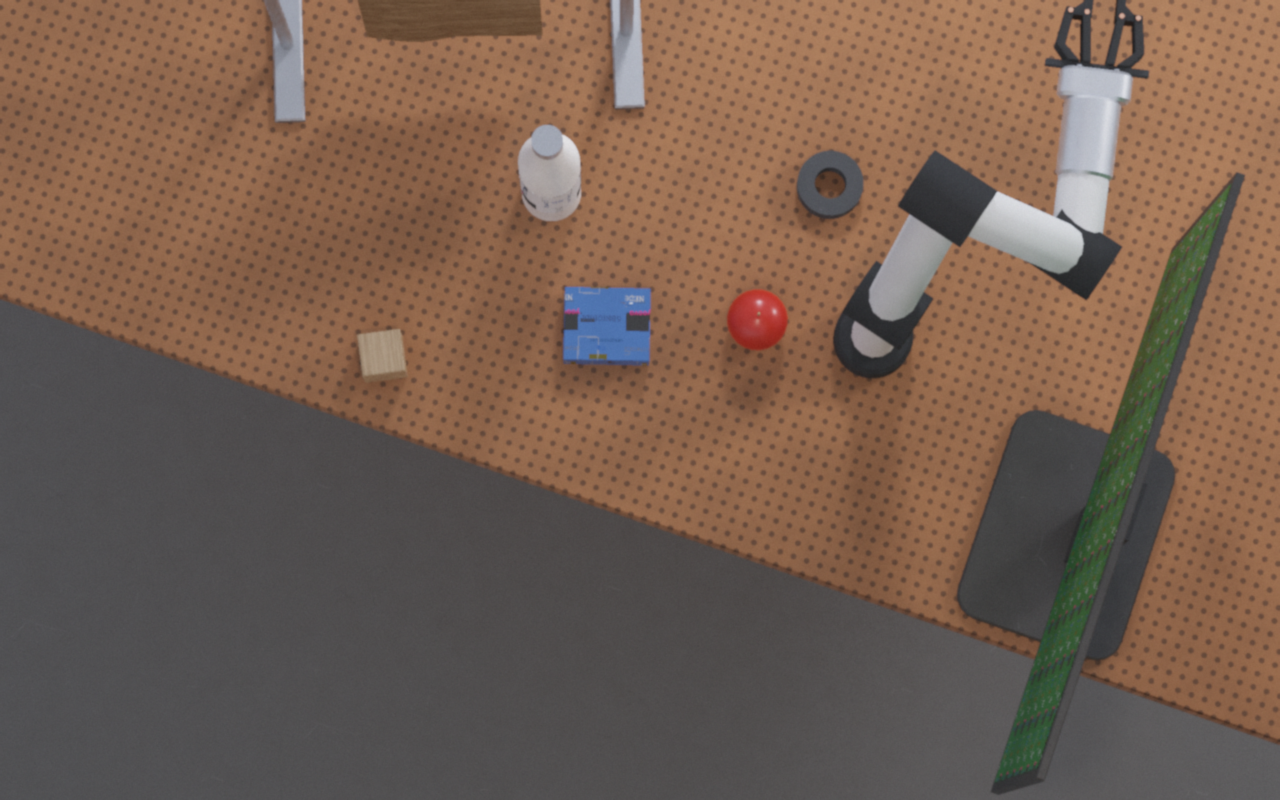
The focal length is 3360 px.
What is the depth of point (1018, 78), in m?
3.42
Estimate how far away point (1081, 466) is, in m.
3.35
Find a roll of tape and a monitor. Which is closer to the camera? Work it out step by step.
Roll of tape: pixel (836, 166), depth ≈ 338.2 cm
Monitor: pixel (1090, 538), depth ≈ 305.2 cm
Depths: 305.2 < 338.2
Answer: monitor
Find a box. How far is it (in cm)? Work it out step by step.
Pixel: (606, 326)
Endpoints: (564, 325), (649, 327)
Size in the image = √((649 − 564)² + (327 − 325)²) = 85 px
Real size ≈ 8.5 cm
Distance = focal length × real size / size in the image = 3360 × 8.5 / 85 = 336.0 cm
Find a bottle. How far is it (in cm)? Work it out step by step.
Pixel: (550, 174)
Endpoints: (519, 175), (579, 171)
Size in the image = √((579 − 519)² + (175 − 171)²) = 60 px
Real size ≈ 5.9 cm
Distance = focal length × real size / size in the image = 3360 × 5.9 / 60 = 330.4 cm
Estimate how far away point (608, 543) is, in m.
4.11
